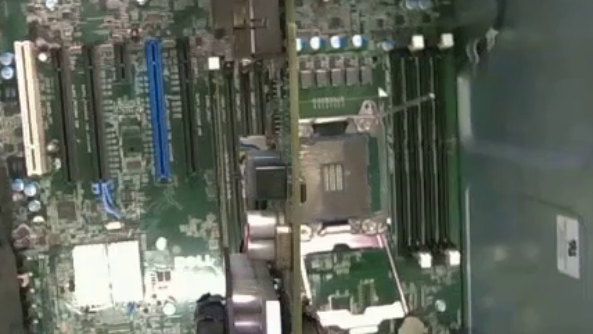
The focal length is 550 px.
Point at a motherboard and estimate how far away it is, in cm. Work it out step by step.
Position in the image: (125, 117)
Edge pixels: (13, 204), (455, 146)
Span in pixels = √((455 − 13)² + (204 − 146)²) = 446 px
Physical span ≈ 30.4 cm
Distance = focal length × physical span / span in pixels = 550 × 30.4 / 446 = 37.5 cm
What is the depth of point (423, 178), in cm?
38.0
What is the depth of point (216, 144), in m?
0.368
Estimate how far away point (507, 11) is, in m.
0.311
